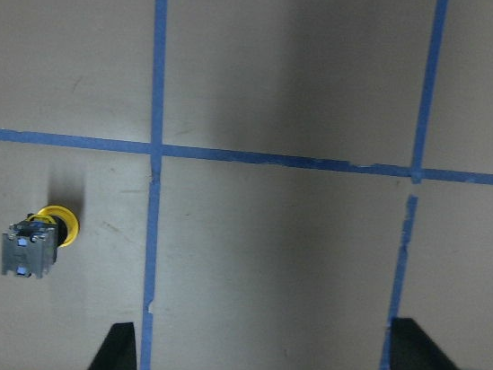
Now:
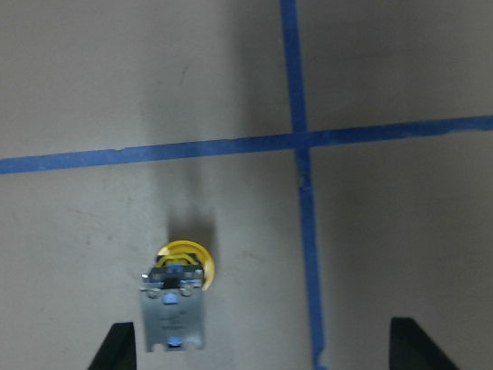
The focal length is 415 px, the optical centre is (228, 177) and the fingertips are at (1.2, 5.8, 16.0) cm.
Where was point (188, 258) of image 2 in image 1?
[50, 218]
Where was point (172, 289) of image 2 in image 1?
[24, 236]
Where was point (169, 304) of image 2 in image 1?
[20, 246]
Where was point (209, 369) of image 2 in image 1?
[66, 300]
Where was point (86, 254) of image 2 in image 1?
out of view
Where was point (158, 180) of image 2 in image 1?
[46, 159]
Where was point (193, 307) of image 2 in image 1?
[37, 251]
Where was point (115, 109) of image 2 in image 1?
[21, 101]
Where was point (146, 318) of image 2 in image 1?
[4, 252]
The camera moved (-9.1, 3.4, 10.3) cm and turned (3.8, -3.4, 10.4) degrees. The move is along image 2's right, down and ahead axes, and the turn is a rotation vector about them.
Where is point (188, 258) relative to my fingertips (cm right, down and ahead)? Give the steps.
Same point in image 1: (50, 218)
Lens distortion: small
Without the rotation = (50, 218) rotated by (-3.8, 3.4, -10.4) degrees = (89, 274)
Disparity in x = 89 - 188 = -99 px
Pixels from centre = 89 - 228 = -139 px
Depth = (focal length × move right - pixels from centre × move ahead) / disparity = (415 × (-9.1) - (-139) × 10.3) / (-99) = (-3776.5 - (-1431.7)) / (-99) = -2344.8 / (-99) = 23.7 cm
Right of the camera = (x - centre x) × depth / focal length = (188 - 228) × 23.7 / 415 = -2.3 cm
Down from the camera = (y - centre y) × depth / focal length = (258 - 177) × 23.7 / 415 = 4.6 cm
From the fingertips = (right, down, depth) - fingertips = (-2.3, 4.6, 23.7) - (1.2, 5.8, 16.0) = (-3.5, -1.2, 7.7) cm
If I closed now, would that point be between the fingertips? no
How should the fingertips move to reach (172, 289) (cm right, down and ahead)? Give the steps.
Same point in image 1: (24, 236)
Lens distortion: small
Without the rotation = (24, 236) rotated by (-3.8, 3.4, -10.4) degrees = (67, 296)
Disparity in x = 67 - 172 = -105 px
Pixels from centre = 67 - 228 = -161 px
Depth = (focal length × move right - pixels from centre × move ahead) / disparity = (415 × (-9.1) - (-161) × 10.3) / (-105) = (-3776.5 - (-1658.3)) / (-105) = -2118.2 / (-105) = 20.2 cm
Right of the camera = (x - centre x) × depth / focal length = (172 - 228) × 20.2 / 415 = -2.7 cm
Down from the camera = (y - centre y) × depth / focal length = (289 - 177) × 20.2 / 415 = 5.5 cm
From the fingertips = (right, down, depth) - fingertips = (-2.7, 5.5, 20.2) - (1.2, 5.8, 16.0) = (-3.9, -0.3, 4.2) cm
If I closed now, would that point be between the fingertips? no
